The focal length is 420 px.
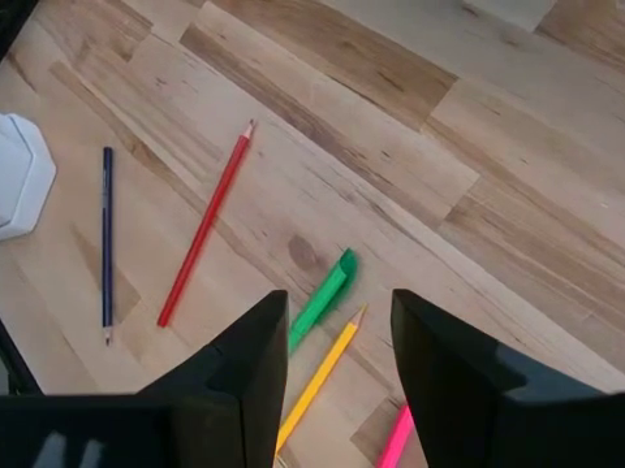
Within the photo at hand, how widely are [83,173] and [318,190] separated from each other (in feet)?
0.78

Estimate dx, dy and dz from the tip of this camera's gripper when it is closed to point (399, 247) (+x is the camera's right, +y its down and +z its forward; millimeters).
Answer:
(46, -10, 159)

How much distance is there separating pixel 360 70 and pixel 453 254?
143 mm

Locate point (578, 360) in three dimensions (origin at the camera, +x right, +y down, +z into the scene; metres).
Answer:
(0.141, 0.067, 0.224)

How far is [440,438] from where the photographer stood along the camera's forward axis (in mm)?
77

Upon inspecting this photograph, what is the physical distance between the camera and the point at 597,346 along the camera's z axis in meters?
0.22

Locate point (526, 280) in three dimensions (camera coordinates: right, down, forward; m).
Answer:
(0.120, 0.026, 0.239)

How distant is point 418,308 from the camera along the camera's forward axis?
0.304 ft

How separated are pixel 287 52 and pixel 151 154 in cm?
14.2

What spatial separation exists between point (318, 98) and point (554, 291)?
0.645 feet

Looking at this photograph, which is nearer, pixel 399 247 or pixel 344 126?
pixel 399 247

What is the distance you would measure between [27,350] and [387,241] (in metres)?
0.34

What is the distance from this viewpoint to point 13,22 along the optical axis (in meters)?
0.46

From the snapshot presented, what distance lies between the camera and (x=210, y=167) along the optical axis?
0.33 m

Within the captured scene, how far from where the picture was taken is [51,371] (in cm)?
36.1

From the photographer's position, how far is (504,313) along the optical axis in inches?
9.46

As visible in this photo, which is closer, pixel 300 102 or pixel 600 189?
pixel 600 189

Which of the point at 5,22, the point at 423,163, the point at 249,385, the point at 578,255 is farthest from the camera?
the point at 5,22

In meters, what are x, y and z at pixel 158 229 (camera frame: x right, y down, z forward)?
(-0.126, -0.004, 0.342)

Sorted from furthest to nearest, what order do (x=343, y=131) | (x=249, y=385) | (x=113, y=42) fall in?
1. (x=113, y=42)
2. (x=343, y=131)
3. (x=249, y=385)

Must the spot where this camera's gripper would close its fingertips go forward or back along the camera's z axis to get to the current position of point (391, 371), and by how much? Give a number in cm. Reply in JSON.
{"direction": "forward", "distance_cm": 14.8}

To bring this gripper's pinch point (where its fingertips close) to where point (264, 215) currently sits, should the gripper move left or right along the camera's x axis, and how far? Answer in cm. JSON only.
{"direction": "left", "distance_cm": 4.3}

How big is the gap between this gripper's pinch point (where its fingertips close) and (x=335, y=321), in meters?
0.17

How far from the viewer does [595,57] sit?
0.802 ft

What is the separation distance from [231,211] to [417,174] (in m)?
0.14

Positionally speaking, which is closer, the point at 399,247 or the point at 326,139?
the point at 399,247

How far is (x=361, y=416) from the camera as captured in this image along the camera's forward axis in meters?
0.26
